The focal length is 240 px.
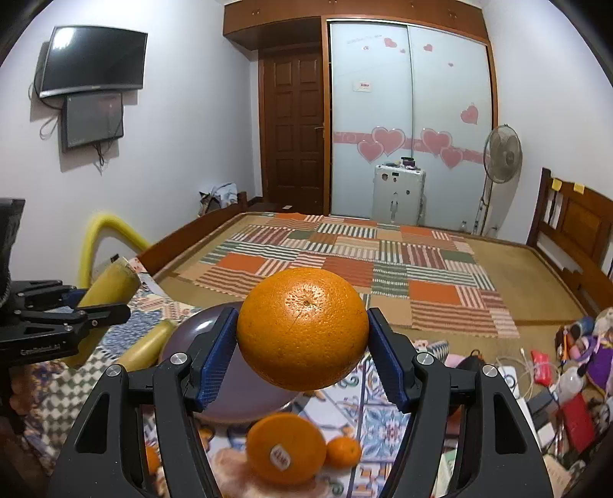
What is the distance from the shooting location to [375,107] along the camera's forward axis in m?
1.614

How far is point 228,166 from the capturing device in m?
2.214

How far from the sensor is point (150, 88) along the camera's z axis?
106.0 cm

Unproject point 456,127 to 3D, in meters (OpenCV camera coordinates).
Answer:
(1.306, -1.053, 1.434)

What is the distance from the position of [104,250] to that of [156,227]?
17.94 inches

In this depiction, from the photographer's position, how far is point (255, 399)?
0.678 feet

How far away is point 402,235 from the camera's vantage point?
42.47 inches

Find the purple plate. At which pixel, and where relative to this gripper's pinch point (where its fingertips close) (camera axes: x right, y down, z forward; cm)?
(230, 402), offset (-7.1, 11.6, 7.2)

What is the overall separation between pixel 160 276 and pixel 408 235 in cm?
110.8

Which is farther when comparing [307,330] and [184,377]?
[307,330]

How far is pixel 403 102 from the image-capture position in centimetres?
151.3

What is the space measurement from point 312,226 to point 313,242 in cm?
18.9

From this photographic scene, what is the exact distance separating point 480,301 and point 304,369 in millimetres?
794

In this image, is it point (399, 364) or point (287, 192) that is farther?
point (287, 192)

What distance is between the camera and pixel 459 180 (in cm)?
161.6

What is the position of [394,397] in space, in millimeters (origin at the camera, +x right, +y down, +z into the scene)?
(32, 47, 63)

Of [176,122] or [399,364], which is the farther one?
[176,122]

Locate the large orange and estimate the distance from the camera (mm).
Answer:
(303,328), 87 mm

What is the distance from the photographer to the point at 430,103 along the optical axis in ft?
4.695
